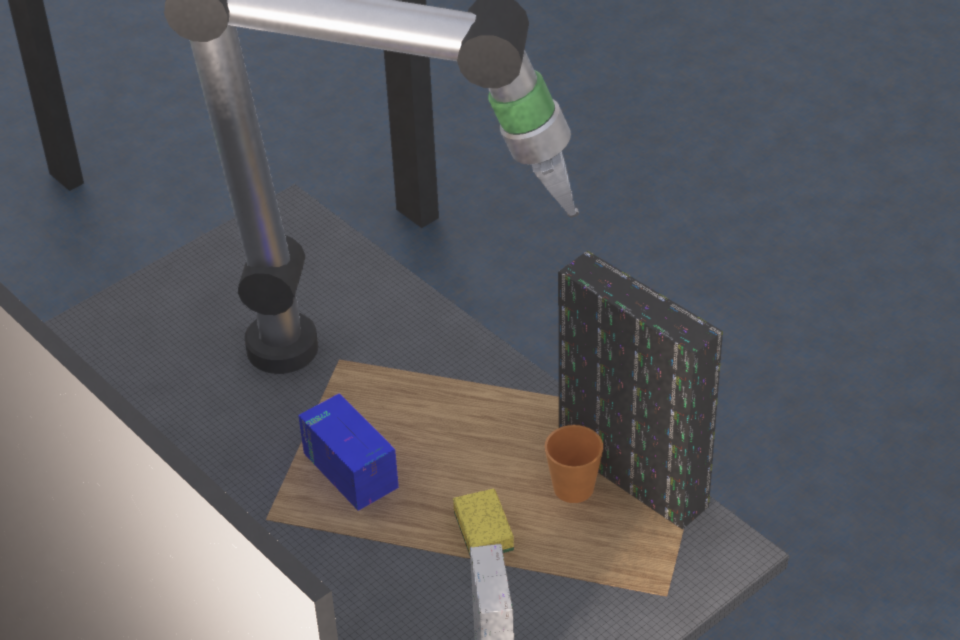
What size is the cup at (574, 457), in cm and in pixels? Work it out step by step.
Physical size ≈ 9.9 cm
Edge pixels: (574, 425), (574, 502)
Apparent size = 502 − 425 = 77 px
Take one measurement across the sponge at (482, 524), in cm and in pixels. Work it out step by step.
Physical size ≈ 6.1 cm
Edge pixels: (461, 532), (505, 516)
Apparent size = √((505 − 461)² + (532 − 516)²) = 47 px
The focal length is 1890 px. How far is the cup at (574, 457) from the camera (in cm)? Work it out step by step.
Distance from the camera = focal length × physical size / apparent size = 1890 × 9.9 / 77 = 243.0 cm
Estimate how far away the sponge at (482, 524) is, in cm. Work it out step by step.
Distance from the camera = focal length × physical size / apparent size = 1890 × 6.1 / 47 = 245.3 cm
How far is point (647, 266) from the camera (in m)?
4.043
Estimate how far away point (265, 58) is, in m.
4.645
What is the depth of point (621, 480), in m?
2.454
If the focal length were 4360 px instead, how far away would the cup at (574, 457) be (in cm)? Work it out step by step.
Distance from the camera = focal length × physical size / apparent size = 4360 × 9.9 / 77 = 560.6 cm
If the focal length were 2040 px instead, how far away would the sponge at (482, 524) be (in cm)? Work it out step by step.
Distance from the camera = focal length × physical size / apparent size = 2040 × 6.1 / 47 = 264.8 cm
